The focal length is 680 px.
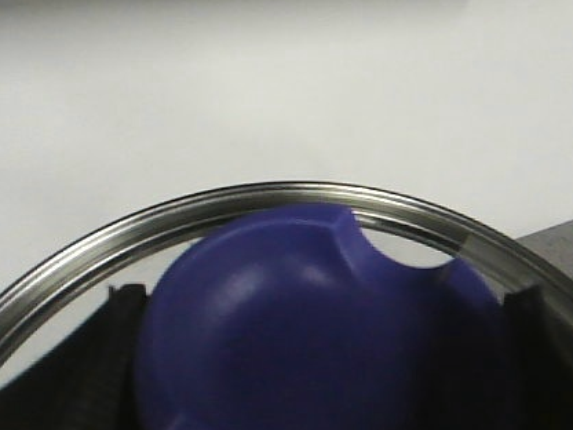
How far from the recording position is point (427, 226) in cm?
19.8

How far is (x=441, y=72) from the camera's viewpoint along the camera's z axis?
0.482 meters

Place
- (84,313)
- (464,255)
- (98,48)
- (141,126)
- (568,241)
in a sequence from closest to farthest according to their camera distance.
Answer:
(84,313) < (464,255) < (98,48) < (141,126) < (568,241)

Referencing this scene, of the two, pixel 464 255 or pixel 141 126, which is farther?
pixel 141 126

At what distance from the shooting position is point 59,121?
37.1cm

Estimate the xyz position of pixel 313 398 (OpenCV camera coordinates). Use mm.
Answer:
(5, 30, 115)

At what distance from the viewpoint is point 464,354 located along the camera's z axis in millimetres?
114

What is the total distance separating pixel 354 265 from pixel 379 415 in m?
0.027

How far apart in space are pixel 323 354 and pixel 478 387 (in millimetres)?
26

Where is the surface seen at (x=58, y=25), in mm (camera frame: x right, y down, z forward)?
(-115, -96, 346)

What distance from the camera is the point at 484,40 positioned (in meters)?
0.486

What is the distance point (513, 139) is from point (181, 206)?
416 mm

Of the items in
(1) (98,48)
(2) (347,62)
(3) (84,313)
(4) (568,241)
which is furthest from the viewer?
(4) (568,241)

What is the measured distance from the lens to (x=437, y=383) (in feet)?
0.374

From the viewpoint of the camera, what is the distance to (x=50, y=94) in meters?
0.361

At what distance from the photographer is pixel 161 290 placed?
0.391 feet

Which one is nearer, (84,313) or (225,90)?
(84,313)

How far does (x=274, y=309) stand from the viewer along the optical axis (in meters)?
0.125

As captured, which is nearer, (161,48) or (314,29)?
(161,48)

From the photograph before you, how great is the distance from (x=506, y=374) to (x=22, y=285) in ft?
0.404

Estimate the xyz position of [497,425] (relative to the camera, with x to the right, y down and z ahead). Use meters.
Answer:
(0.032, 0.031, 0.105)
